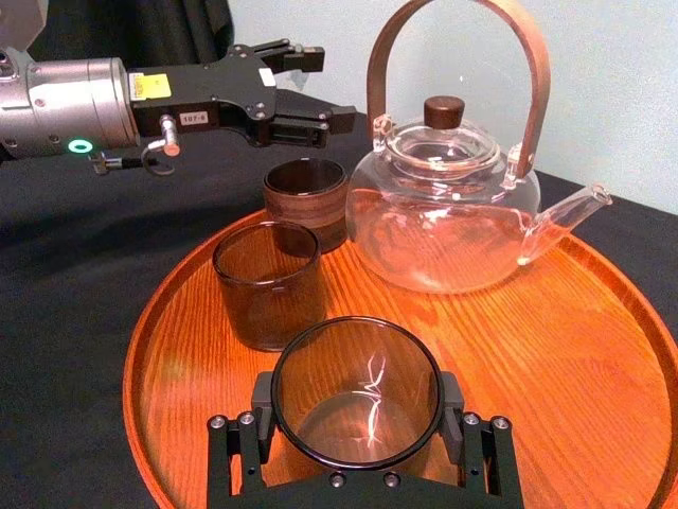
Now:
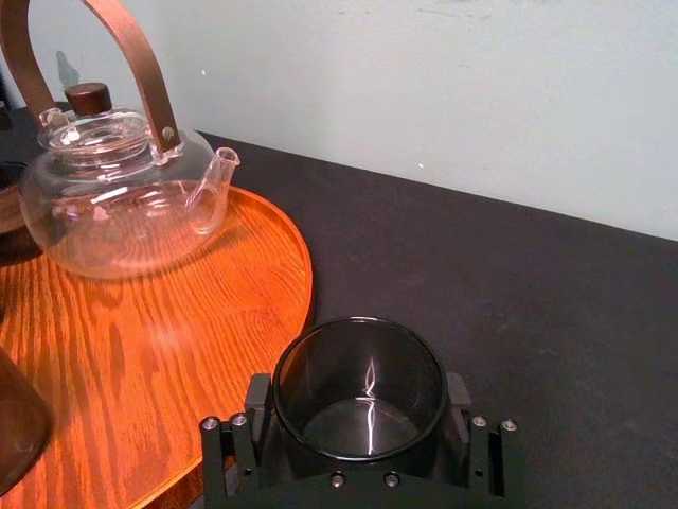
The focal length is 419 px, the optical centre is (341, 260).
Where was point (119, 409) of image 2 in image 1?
hidden
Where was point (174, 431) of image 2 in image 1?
[559, 486]
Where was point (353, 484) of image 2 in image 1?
on the gripper
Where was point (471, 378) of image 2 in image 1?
out of view
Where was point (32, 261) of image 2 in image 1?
[328, 254]
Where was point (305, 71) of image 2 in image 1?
[607, 93]
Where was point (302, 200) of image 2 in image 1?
[589, 235]
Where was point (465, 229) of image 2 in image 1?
out of view
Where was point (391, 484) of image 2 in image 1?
on the gripper
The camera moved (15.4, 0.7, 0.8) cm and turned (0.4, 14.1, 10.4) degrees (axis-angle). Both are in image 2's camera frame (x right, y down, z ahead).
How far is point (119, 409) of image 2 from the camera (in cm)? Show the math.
Match in image 1: hidden, so can't triangulate
Estimated depth ≈ 21.9 cm
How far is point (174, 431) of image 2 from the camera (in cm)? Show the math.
Match in image 1: (559, 486)
Lens distortion: small
Without the rotation = (559, 486) rotated by (-0.4, -14.1, -10.4) degrees = (474, 437)
Shift in x = 474 - 174 = 300 px
Pixels from centre = 474 - 341 = 133 px
Depth = (focal length * move right - pixels from centre * move ahead) / shift = (419 * 15.4 - 133 * 0.8) / 300 = (6452.6 - 106.4) / 300 = 6346.2 / 300 = 21.2 cm
